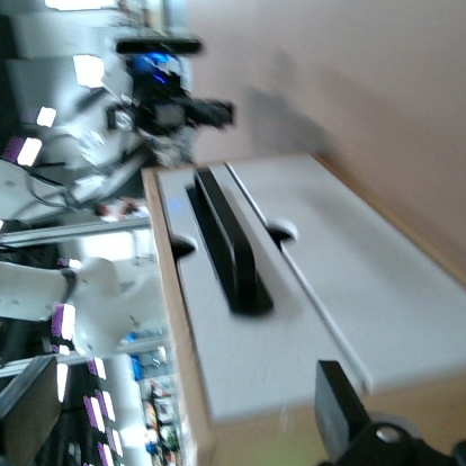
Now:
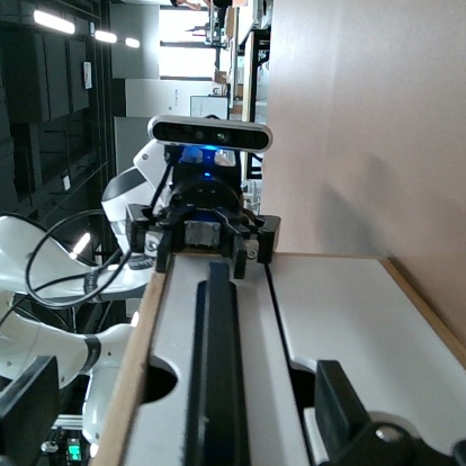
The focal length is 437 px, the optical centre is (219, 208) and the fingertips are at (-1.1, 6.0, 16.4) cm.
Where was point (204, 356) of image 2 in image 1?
[216, 217]
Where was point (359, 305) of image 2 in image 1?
[301, 184]
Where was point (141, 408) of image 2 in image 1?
[179, 267]
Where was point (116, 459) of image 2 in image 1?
[179, 294]
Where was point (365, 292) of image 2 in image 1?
[303, 175]
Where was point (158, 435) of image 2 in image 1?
[198, 283]
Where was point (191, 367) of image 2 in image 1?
[202, 235]
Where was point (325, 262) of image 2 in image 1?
[270, 161]
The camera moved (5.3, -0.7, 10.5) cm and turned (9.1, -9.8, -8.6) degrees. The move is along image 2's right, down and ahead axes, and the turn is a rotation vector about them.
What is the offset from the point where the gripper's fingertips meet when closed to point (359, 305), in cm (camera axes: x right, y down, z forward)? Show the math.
Match in image 1: (301, 184)
Lens distortion: small
Without the rotation = (301, 184) rotated by (-9.1, 9.8, 8.6) degrees = (380, 273)
Shift in y = 273 - 305 = -32 px
Pixels from centre = 273 - 208 = 65 px
Depth = (focal length * move down - pixels from centre * move ahead) / shift = (437 * (-0.7) - 65 * 10.5) / (-32) = (-305.9 - 682.5) / (-32) = -988.4 / (-32) = 30.9 cm
Right of the camera = (x - centre x) * depth / focal length = (359 - 219) * 30.9 / 437 = 9.9 cm
Down from the camera = (y - centre y) * depth / focal length = (305 - 208) * 30.9 / 437 = 6.9 cm
Offset = (right, down, depth) - fingertips = (9.9, 6.9, 30.9) - (-1.1, 6.0, 16.4) = (11.0, 0.9, 14.5) cm
If I closed now, would that point be between the fingertips? no
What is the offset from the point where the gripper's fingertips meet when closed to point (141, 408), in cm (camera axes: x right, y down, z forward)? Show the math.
Match in image 1: (179, 267)
Lens distortion: small
Without the rotation = (179, 267) rotated by (-9.1, 9.8, 8.6) degrees = (240, 338)
Shift in x = 240 - 141 = 99 px
Pixels from centre = 240 - 219 = 21 px
Depth = (focal length * move right - pixels from centre * move ahead) / shift = (437 * 5.3 - 21 * 10.5) / 99 = (2316.1 - 220.5) / 99 = 2095.6 / 99 = 21.2 cm
Right of the camera = (x - centre x) * depth / focal length = (141 - 219) * 21.2 / 437 = -3.8 cm
Down from the camera = (y - centre y) * depth / focal length = (408 - 208) * 21.2 / 437 = 9.7 cm
Offset = (right, down, depth) - fingertips = (-3.8, 9.7, 21.2) - (-1.1, 6.0, 16.4) = (-2.7, 3.7, 4.8) cm
If I closed now, would that point be between the fingertips? no
